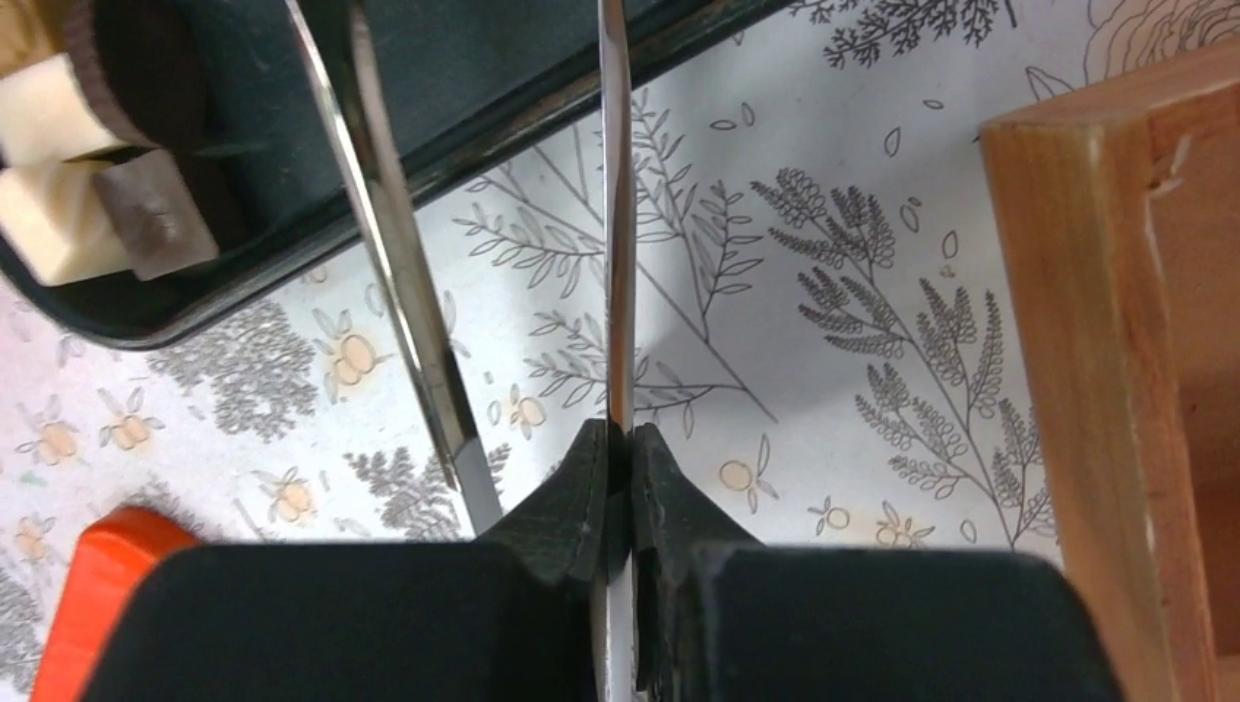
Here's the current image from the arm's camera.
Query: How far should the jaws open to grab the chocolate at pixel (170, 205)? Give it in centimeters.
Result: 2.9 centimeters
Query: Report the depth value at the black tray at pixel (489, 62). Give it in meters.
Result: 0.140 meters
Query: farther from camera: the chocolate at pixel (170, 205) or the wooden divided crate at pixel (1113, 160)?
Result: the chocolate
